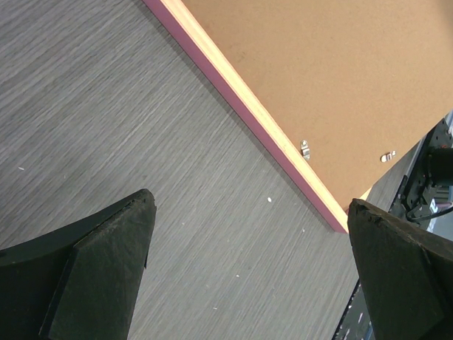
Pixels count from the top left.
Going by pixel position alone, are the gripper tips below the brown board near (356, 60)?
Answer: yes
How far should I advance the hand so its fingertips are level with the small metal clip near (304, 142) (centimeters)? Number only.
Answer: 15.5
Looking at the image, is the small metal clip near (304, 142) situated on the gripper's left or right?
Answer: right
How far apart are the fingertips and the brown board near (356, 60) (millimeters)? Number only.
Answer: 252
